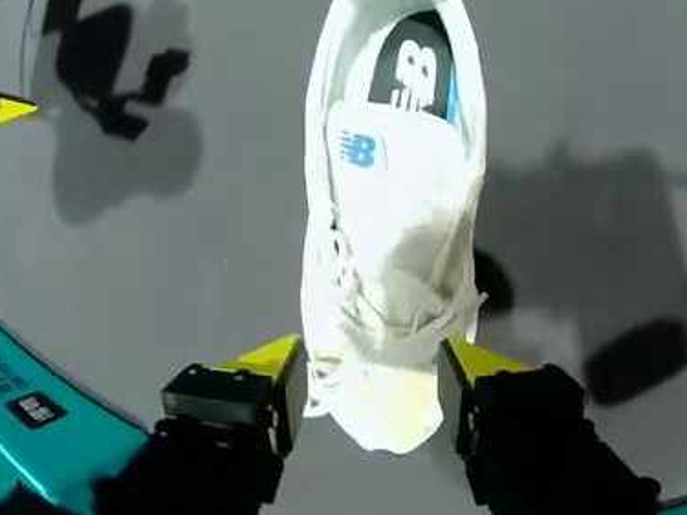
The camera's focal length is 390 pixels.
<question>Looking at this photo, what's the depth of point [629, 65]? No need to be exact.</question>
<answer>About 20 centimeters.</answer>
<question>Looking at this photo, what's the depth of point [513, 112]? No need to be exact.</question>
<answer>About 23 centimeters.</answer>
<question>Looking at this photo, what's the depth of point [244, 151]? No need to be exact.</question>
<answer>About 28 centimeters.</answer>
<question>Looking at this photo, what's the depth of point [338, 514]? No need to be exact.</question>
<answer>About 29 centimeters.</answer>
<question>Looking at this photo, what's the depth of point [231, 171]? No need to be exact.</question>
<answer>About 28 centimeters.</answer>
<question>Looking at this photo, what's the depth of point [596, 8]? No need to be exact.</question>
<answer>About 20 centimeters.</answer>
